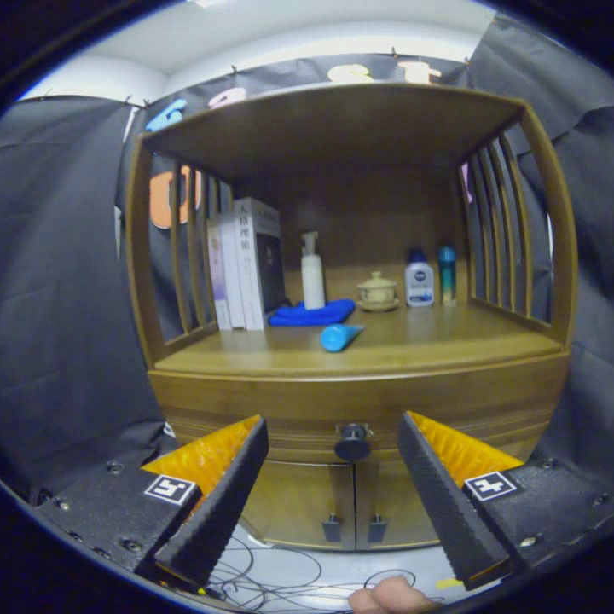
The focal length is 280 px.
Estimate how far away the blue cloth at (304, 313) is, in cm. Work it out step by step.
Physical size: about 15.3 cm
Endpoints: (271, 316), (352, 311)
Apparent size = sqrt((352 - 271)^2 + (316 - 311)^2) = 81 px
Distance from the camera = focal length * physical size / apparent size = 280 * 15.3 / 81 = 52.9 cm
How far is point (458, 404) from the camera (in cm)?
26.0
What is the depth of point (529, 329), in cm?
32.1
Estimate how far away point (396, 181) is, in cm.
54.0
